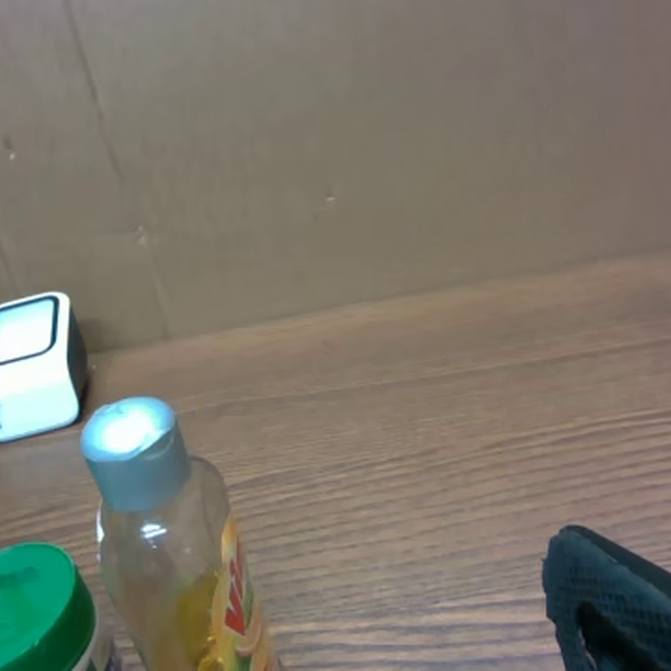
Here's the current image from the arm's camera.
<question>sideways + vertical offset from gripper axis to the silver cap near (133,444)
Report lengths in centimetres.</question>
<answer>3.8 centimetres left, 3.5 centimetres down</answer>
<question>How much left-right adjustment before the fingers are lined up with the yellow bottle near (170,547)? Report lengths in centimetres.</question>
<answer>2.8 centimetres left</answer>
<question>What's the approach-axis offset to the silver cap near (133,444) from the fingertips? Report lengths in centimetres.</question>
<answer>8.0 centimetres</answer>
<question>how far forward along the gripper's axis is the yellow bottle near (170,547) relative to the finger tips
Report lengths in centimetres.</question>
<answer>7.5 centimetres</answer>
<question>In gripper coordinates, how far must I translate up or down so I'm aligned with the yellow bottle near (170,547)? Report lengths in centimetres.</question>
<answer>7.1 centimetres down</answer>
